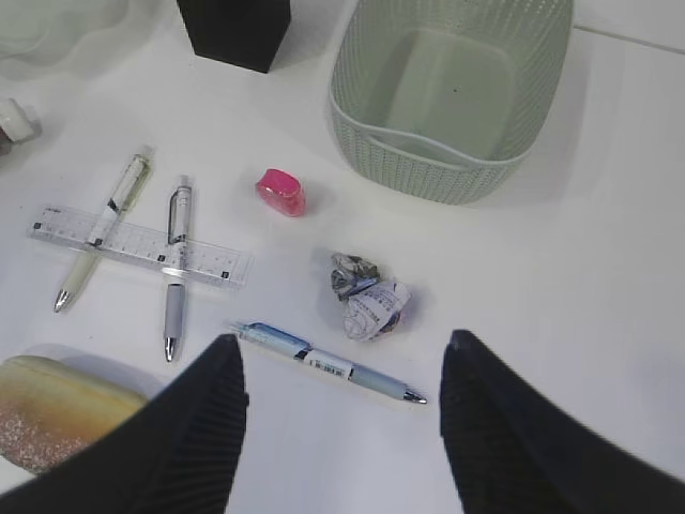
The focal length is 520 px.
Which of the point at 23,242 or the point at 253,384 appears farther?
the point at 23,242

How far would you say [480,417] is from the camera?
0.092 meters

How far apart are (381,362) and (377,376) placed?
0.54 inches

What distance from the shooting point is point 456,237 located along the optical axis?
1.367 ft

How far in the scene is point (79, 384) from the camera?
0.317m

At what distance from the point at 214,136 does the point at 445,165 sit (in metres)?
0.209

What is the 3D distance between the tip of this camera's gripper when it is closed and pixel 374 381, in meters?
0.254

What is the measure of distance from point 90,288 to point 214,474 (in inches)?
13.51

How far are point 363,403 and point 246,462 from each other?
8.6 cm

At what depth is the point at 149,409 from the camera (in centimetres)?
8.5

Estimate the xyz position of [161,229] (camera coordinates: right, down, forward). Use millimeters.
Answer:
(-145, -6, 416)

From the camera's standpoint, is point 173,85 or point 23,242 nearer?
point 23,242

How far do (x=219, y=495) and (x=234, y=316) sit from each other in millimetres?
296

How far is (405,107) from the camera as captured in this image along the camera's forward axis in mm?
464

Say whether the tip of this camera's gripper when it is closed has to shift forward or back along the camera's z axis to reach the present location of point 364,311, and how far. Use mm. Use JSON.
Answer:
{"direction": "forward", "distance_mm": 243}

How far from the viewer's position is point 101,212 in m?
0.421

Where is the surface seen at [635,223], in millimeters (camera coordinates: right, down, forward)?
(232, -11, 422)

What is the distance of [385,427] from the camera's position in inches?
14.12

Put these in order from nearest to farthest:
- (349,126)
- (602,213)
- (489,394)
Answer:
1. (489,394)
2. (349,126)
3. (602,213)

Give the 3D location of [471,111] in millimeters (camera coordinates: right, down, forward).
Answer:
(111, -110, 461)

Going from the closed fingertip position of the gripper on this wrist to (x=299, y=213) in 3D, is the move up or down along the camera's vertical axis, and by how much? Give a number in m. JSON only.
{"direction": "up", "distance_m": 0.044}

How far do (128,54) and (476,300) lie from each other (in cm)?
37.9

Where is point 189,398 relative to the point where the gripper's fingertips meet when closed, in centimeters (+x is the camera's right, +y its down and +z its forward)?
(-2.5, 0.1, -3.4)

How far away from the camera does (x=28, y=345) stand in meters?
0.378

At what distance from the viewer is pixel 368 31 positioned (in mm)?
441

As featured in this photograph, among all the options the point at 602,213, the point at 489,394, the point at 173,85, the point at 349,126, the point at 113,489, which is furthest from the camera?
the point at 173,85

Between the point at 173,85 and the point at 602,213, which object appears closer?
the point at 602,213
